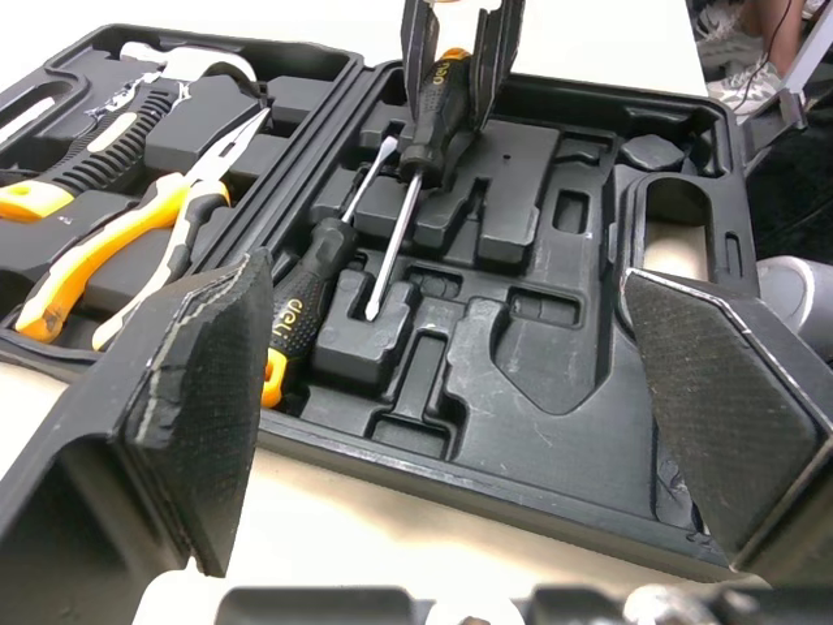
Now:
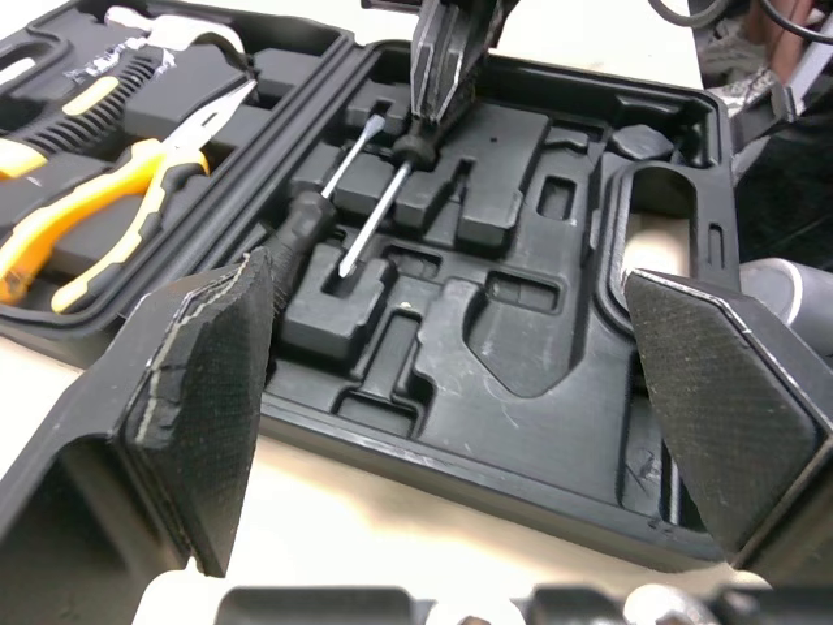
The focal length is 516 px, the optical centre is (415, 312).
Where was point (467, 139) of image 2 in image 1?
[482, 158]
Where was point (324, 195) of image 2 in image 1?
[344, 220]
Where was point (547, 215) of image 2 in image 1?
[563, 229]
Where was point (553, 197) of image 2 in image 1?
[568, 210]
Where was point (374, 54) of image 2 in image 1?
[383, 75]
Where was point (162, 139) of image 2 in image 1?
[184, 173]
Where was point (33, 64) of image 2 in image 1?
[53, 103]
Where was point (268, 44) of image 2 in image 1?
[280, 72]
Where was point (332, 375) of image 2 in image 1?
[364, 399]
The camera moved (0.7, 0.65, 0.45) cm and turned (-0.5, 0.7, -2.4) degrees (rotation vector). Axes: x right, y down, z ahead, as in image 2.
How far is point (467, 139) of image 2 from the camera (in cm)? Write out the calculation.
In image 1: (482, 158)
Lens distortion: small
Corrected for the turn = (482, 158) rotated by (0.5, -0.7, 2.4) degrees = (482, 156)
Parallax in y = 156 - 139 = 17 px
Pixels from centre = 156 - 312 = -156 px
Depth = (focal length * move down - pixels from centre * move ahead) / parallax = (516 * 0.65 - (-156) * 0.45) / 17 = (335.4 - (-70.2)) / 17 = 405.6 / 17 = 23.9 cm
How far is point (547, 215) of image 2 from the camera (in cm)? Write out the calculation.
In image 1: (563, 229)
Lens distortion: small
Corrected for the turn = (563, 229) rotated by (0.5, -0.7, 2.4) degrees = (560, 231)
Parallax in y = 231 - 215 = 16 px
Pixels from centre = 231 - 312 = -81 px
Depth = (focal length * move down - pixels from centre * move ahead) / parallax = (516 * 0.65 - (-81) * 0.45) / 16 = (335.4 - (-36.45)) / 16 = 371.85 / 16 = 23.2 cm
